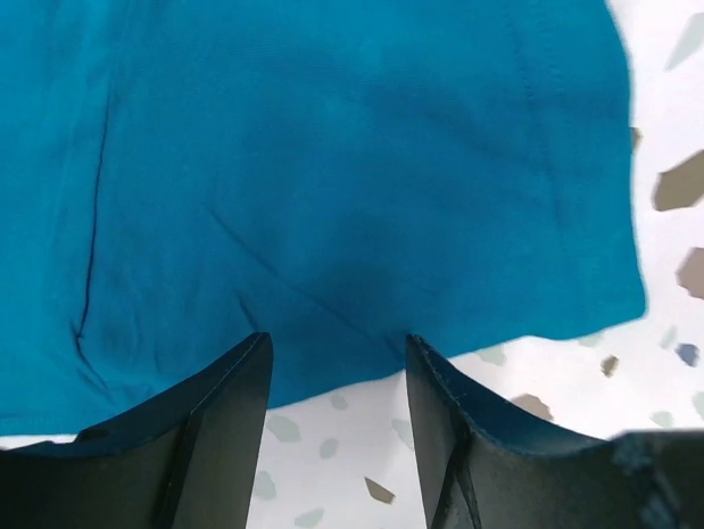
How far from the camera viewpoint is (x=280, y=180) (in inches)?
5.24

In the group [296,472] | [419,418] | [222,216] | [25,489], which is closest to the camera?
[25,489]

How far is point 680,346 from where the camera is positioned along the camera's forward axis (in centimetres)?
15.5

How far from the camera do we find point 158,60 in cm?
12.0

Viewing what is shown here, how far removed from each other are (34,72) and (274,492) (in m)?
0.173

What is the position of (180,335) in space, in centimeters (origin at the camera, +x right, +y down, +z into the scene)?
(-6.0, 2.5, 15.6)

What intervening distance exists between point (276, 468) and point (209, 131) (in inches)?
5.32

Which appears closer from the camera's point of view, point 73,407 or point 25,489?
point 25,489

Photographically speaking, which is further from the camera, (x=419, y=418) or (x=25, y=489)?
(x=419, y=418)

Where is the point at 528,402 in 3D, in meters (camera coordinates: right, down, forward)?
(0.067, 0.052, 0.166)

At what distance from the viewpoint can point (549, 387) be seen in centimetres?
16.3

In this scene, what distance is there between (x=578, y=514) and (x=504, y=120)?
10.8 cm

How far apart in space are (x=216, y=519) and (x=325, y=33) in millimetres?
118

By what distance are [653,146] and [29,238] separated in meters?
0.194

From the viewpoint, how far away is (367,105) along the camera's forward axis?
4.87 inches

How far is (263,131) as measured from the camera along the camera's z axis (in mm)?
127

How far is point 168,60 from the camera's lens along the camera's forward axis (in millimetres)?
120

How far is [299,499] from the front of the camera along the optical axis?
0.191 m

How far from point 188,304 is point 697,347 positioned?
0.181 metres

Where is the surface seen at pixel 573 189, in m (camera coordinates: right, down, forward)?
(0.067, -0.023, 0.132)

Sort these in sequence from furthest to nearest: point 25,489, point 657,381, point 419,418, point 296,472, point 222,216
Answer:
1. point 296,472
2. point 657,381
3. point 222,216
4. point 419,418
5. point 25,489

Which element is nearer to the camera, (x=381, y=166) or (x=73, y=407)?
(x=381, y=166)

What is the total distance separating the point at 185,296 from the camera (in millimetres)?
150
